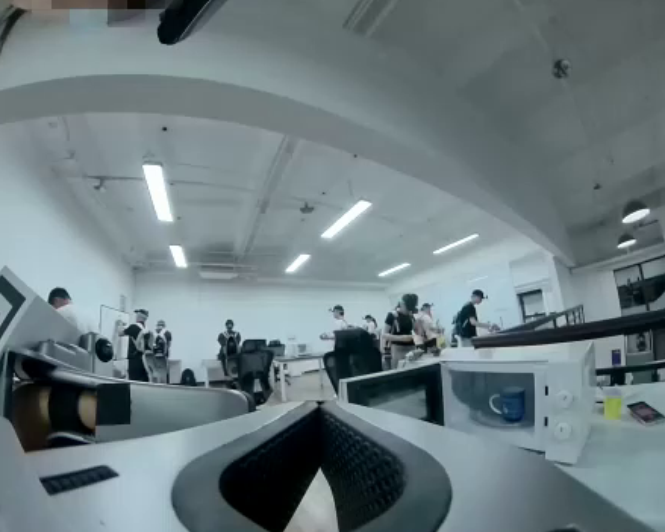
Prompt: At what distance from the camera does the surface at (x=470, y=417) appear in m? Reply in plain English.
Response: From the lens, the surface at (x=470, y=417) is about 0.59m away.

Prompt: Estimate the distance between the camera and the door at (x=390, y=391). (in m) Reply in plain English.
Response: Seen from the camera, the door at (x=390, y=391) lies at a depth of 0.57m.

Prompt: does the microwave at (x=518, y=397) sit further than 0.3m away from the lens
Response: yes

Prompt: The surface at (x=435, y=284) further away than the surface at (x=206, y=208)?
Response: yes

